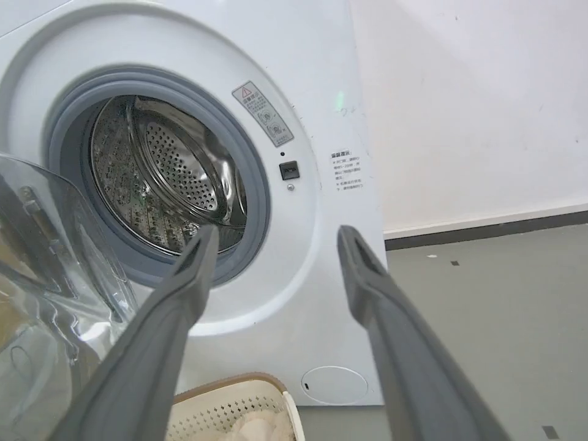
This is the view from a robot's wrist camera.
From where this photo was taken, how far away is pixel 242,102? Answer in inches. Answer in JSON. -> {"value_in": 13}
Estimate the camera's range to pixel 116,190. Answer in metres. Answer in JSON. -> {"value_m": 0.64}
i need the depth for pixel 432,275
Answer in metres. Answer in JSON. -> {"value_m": 0.84}
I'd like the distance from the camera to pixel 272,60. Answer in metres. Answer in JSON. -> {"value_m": 0.30}
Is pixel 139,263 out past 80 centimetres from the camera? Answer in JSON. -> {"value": false}
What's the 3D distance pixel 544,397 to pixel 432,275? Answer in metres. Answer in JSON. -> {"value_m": 0.36}
